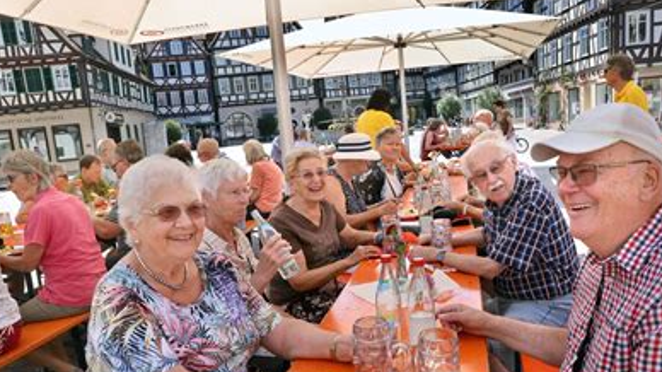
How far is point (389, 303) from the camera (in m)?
2.357
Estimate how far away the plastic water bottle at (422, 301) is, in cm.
227.3
